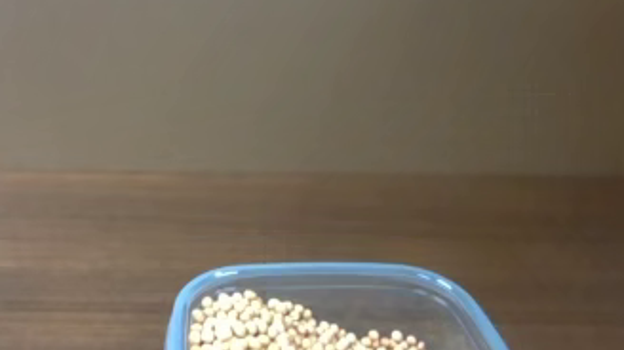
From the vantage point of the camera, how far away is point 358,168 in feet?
2.17

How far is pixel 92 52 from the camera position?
0.56m

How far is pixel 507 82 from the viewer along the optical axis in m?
0.65

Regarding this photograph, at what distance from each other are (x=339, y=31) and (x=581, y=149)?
304 millimetres

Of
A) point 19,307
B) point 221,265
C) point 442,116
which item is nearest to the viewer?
point 19,307

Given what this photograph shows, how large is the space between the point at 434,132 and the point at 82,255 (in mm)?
377

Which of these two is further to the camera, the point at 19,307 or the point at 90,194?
the point at 90,194

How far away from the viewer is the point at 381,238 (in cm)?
54.0

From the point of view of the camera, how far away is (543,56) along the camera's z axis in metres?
0.65

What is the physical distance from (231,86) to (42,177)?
0.677 feet

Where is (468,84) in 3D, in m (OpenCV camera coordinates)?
(0.156, -0.091, 0.645)

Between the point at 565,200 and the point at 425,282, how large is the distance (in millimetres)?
356

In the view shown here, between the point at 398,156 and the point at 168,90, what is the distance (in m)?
0.25

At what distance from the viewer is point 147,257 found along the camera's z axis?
1.554 feet

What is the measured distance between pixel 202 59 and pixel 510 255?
326 millimetres

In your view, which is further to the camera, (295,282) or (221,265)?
(221,265)

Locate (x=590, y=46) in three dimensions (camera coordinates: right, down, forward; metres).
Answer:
(0.277, -0.129, 0.651)

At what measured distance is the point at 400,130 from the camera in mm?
652

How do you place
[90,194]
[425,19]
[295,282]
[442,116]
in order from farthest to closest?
[442,116]
[425,19]
[90,194]
[295,282]

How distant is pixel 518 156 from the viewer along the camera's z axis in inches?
27.19

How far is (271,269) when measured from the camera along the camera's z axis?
0.34 meters

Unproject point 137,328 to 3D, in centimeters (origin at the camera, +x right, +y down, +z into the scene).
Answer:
(-11.5, 10.1, 39.6)

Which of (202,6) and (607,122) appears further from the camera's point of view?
(607,122)
